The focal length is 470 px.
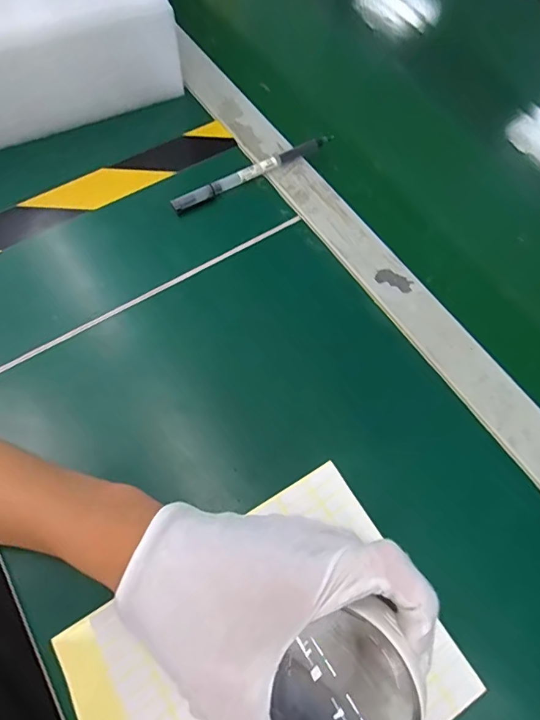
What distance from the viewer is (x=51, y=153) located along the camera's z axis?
1.470 ft

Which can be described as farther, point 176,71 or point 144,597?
point 176,71

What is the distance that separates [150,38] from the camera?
0.42m

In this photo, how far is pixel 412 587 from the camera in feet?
0.67

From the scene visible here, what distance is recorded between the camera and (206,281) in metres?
0.37

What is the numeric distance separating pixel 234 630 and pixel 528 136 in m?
0.21

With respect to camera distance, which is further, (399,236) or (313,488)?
(399,236)

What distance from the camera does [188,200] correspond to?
40.1cm

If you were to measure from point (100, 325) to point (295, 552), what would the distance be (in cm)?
22.3

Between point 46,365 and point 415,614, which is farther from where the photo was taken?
point 46,365

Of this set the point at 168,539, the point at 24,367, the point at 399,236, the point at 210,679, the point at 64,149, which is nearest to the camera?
the point at 210,679

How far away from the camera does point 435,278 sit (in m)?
0.53

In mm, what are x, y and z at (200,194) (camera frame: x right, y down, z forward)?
(-59, -141, 403)

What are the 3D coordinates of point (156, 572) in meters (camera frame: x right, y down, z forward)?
(-0.053, 0.100, 0.223)

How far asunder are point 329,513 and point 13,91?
0.45m

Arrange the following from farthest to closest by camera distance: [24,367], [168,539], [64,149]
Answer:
[64,149] → [24,367] → [168,539]

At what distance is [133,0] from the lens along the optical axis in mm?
388

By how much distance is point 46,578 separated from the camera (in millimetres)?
277

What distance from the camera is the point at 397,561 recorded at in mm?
206

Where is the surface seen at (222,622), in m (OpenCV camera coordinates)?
(-0.021, 0.115, 0.207)

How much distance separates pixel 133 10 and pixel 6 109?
0.15 meters

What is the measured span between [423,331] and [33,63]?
1.308ft

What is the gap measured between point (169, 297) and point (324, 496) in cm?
18.6
